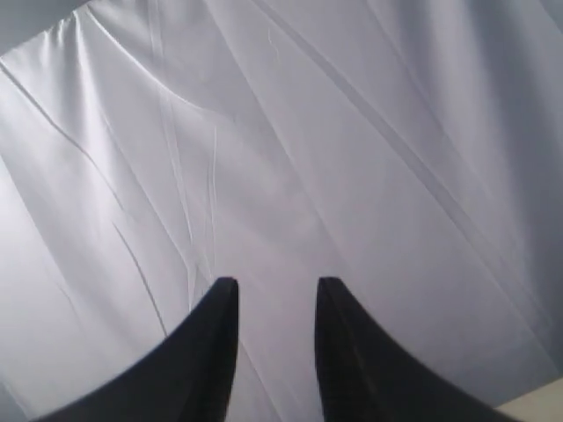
When you look at this picture and think about how far things are from the camera, which would you say is nearer, the point at x=537, y=87 or the point at x=98, y=162?
point at x=537, y=87
From the camera, how far is the point at x=503, y=389, in millimeters? Leave out the unit.
753
What is the depth value of the point at x=376, y=180, in millimeters? Leave out the unit.
768
Estimate the distance from the camera to the point at x=241, y=275. Report lengths in millimeters. Leave out the unit.
825
